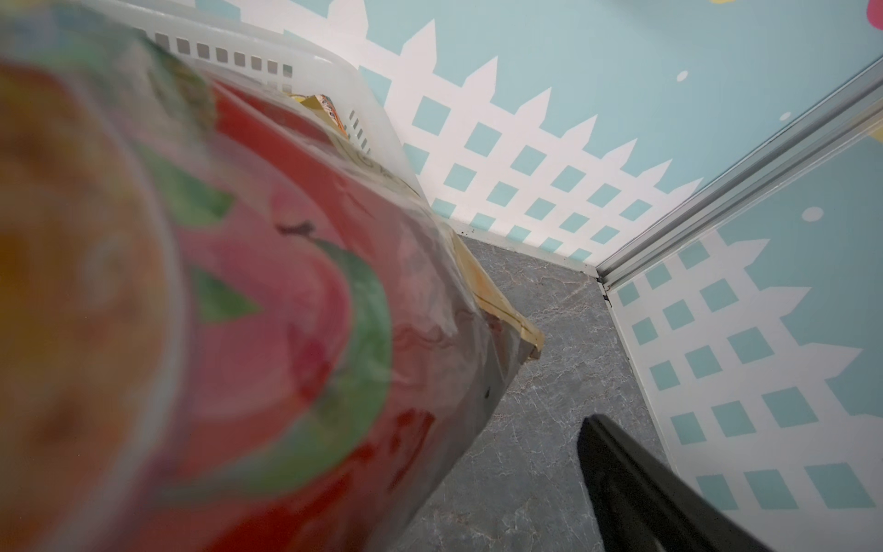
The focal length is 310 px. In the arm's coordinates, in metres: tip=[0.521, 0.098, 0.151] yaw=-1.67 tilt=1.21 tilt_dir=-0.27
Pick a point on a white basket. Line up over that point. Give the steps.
White basket: pixel (280, 60)
Going straight down, the gripper lands at: (343, 497)
Offset right in the picture ≈ -0.128 m
Offset up in the picture ≈ 0.267 m
Picture right, in the arm's axes = (cos(yaw), sin(yaw)) = (cos(-1.67), sin(-1.67)) = (-0.099, -0.995)
Picture up, in the arm's axes = (-sin(yaw), cos(yaw)) = (0.995, -0.099)
Move = offset right · picture right + offset up · picture up = -0.128 · (-0.099, -0.995) + 0.267 · (0.995, -0.099) = (0.278, 0.101) m
Goal = tip + move = (0.521, 0.098) + (0.278, 0.101) = (0.799, 0.199) m
Length of the move = √(0.278² + 0.101²) = 0.296 m
Lined up before the move (within 0.02 m)? 0.296 ≥ 0.02, so no
